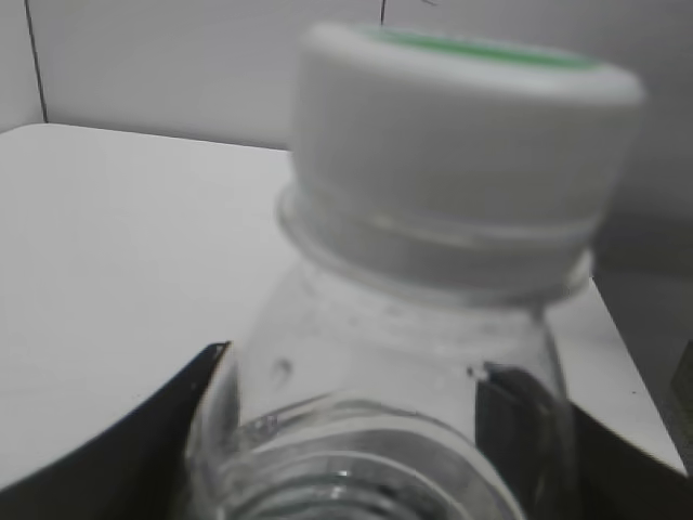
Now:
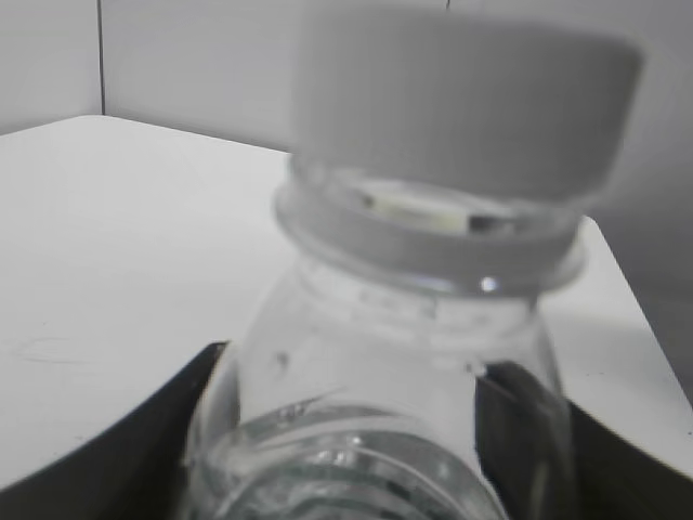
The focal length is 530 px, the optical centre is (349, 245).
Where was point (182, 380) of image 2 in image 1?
on the gripper
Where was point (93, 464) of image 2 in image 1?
on the gripper
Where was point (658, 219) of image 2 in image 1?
[615, 178]
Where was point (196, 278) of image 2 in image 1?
[161, 288]
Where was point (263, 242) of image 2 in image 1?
[227, 242]
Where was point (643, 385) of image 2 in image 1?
[602, 347]
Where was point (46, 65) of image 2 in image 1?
out of view
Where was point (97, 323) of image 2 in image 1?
[64, 346]
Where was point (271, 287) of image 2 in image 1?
[237, 289]
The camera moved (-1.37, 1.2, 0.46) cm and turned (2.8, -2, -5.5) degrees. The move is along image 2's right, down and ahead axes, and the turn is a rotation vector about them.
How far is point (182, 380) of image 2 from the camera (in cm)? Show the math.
In image 1: it moves with the camera, so can't triangulate
Depth ≈ 9.8 cm
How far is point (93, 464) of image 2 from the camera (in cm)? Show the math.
In image 1: it moves with the camera, so can't triangulate
Depth ≈ 7.3 cm
